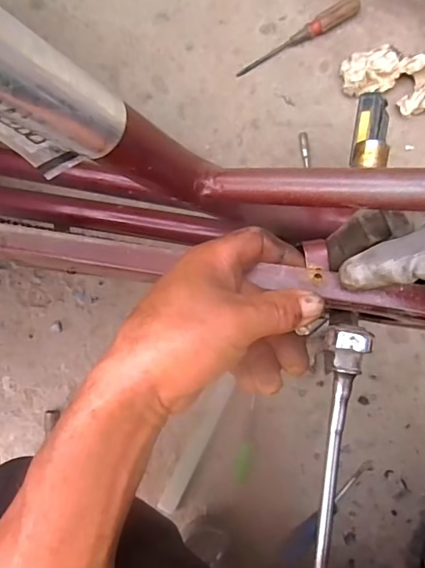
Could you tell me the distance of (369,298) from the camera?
289mm

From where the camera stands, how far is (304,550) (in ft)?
2.114

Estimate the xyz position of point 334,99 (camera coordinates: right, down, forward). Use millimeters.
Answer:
(185, -279, 696)

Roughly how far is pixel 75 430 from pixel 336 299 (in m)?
0.175

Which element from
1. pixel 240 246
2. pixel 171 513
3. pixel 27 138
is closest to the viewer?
pixel 27 138

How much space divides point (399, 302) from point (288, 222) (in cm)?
9.6

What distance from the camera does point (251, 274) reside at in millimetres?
302

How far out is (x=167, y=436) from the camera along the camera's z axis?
2.295 feet

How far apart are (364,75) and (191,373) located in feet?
1.959

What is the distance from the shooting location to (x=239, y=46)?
737mm

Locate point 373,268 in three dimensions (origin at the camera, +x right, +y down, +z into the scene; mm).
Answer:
(92, -9, 257)

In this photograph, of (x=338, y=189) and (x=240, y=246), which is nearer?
(x=338, y=189)

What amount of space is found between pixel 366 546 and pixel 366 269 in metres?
0.565

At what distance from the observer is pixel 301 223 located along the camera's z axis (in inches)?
13.07

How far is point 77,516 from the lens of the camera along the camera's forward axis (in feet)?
0.805

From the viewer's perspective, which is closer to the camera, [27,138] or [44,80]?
[44,80]

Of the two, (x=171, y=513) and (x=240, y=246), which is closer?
(x=240, y=246)

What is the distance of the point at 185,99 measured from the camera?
2.417 feet

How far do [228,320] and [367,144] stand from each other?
234mm

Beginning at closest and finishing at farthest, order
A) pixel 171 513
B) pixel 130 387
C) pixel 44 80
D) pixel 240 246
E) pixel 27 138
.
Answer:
pixel 44 80, pixel 27 138, pixel 130 387, pixel 240 246, pixel 171 513

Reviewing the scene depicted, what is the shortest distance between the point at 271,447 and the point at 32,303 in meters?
0.449

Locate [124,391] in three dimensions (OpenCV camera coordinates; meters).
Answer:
(-0.045, 0.056, 0.231)

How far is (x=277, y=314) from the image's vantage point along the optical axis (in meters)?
0.249
